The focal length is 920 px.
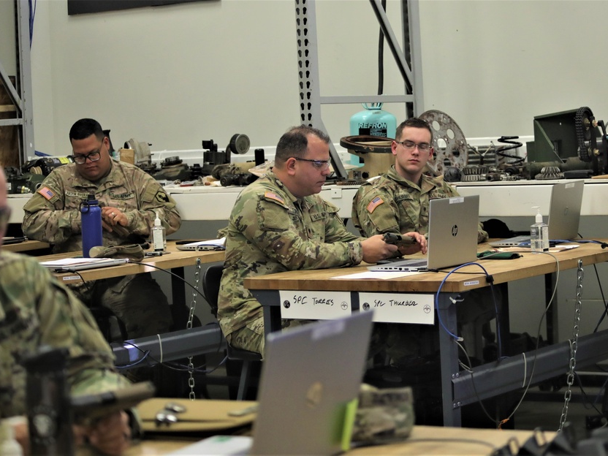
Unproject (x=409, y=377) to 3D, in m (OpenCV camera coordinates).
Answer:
(0.42, 0.60, 3.68)

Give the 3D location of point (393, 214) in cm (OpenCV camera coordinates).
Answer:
(44, -7, 450)

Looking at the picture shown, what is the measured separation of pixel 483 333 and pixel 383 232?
3.03 feet

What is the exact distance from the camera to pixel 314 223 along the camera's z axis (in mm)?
4031

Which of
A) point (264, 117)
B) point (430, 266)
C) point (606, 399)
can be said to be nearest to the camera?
point (430, 266)

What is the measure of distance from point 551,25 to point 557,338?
193 centimetres

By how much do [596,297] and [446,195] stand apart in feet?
5.04

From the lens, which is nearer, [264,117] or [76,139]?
[76,139]

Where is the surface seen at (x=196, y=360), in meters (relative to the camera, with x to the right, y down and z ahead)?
(-0.65, 0.79, 5.55)

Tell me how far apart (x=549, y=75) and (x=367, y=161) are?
4.52ft

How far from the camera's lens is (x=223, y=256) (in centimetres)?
454

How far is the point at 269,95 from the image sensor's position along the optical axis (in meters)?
6.75

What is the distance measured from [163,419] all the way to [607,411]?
10.2 feet

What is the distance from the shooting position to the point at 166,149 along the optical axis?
716 cm

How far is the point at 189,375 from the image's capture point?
5.05 m

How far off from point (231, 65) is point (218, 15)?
0.39m

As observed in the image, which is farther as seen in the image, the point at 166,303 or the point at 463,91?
the point at 463,91

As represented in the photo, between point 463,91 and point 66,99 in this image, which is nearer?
point 463,91

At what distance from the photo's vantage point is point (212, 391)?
503 cm

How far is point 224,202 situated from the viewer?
5.37 metres

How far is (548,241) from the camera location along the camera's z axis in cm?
402

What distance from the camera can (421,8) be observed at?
611cm

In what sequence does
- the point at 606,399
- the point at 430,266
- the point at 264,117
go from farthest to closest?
1. the point at 264,117
2. the point at 606,399
3. the point at 430,266
